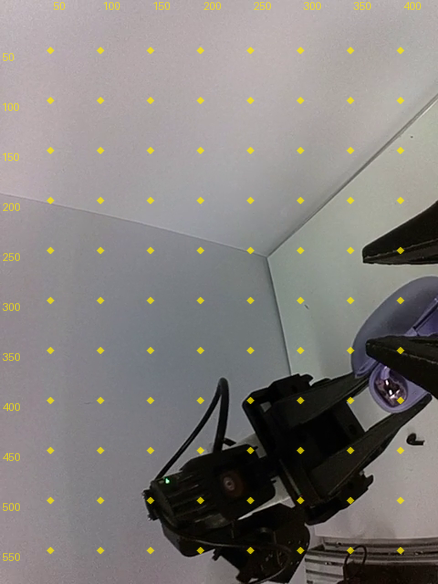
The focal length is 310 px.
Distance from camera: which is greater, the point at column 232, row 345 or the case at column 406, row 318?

the point at column 232, row 345

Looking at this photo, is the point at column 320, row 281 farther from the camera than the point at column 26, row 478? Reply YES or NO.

YES

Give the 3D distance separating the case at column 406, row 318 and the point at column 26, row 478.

0.502 meters

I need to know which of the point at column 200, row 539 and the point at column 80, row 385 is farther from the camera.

the point at column 80, row 385

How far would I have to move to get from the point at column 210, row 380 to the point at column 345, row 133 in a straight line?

0.557 meters

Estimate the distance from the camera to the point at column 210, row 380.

0.595 meters

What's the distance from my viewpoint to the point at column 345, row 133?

0.529 meters

